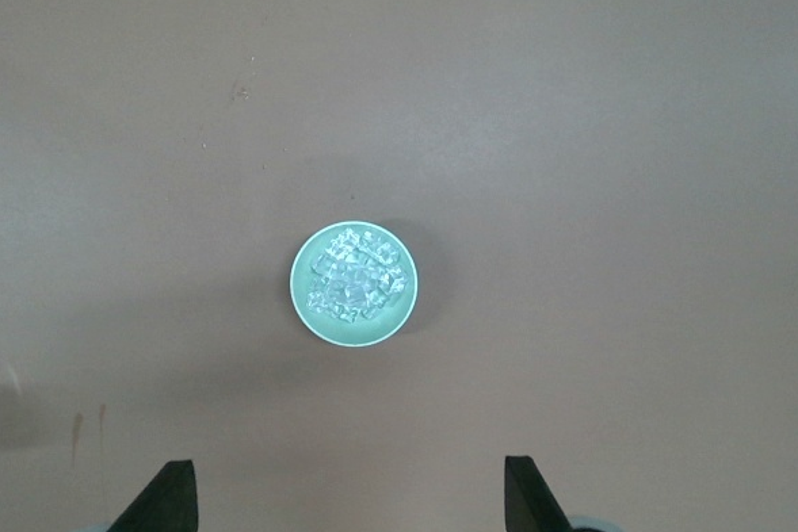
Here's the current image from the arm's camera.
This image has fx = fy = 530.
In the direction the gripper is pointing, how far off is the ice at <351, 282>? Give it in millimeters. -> ~421 mm
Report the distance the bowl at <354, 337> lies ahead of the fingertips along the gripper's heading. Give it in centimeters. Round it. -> ~41 cm
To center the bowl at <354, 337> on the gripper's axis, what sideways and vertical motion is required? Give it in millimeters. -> 19 mm left and 54 mm down
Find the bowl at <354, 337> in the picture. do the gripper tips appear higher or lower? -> lower
